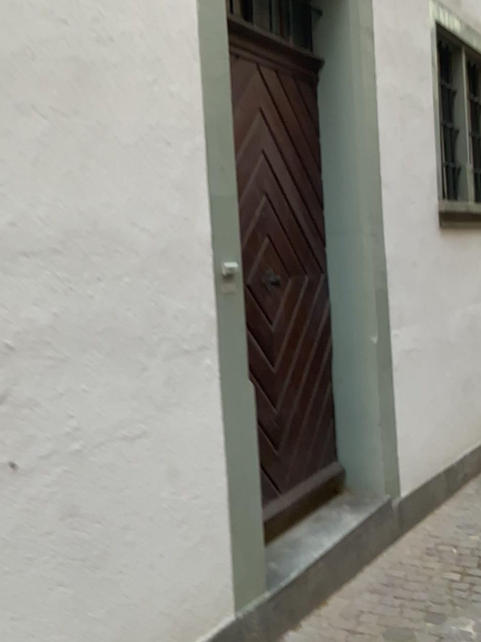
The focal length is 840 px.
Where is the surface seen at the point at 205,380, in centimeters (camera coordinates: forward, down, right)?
(291, 20, -12)

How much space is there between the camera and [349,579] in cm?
369

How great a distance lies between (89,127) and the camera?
2368 millimetres

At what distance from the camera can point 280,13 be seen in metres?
3.92

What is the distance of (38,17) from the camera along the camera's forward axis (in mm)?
2180

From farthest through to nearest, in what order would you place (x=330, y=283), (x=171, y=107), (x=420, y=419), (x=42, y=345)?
(x=420, y=419) → (x=330, y=283) → (x=171, y=107) → (x=42, y=345)

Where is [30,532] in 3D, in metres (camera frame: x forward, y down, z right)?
(2.17, 0.53, -0.53)

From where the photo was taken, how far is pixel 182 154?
279cm

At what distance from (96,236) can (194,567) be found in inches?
46.0

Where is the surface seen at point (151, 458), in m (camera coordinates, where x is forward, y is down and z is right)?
(2.63, 0.42, -0.27)

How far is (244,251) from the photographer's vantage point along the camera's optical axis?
3670mm

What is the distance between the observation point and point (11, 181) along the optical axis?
2105 millimetres

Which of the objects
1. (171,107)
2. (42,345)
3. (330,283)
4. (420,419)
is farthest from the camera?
(420,419)

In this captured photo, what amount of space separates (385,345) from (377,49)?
1.59m

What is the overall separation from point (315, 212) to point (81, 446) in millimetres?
2287

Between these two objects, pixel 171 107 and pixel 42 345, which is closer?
pixel 42 345

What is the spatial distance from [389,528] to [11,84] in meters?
3.02

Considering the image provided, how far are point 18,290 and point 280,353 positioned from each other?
196cm

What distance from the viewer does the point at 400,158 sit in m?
4.66

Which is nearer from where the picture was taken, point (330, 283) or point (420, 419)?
point (330, 283)

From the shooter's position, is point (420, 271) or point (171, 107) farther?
point (420, 271)

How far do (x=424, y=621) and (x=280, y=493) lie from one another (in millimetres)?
896

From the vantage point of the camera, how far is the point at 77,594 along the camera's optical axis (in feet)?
7.62
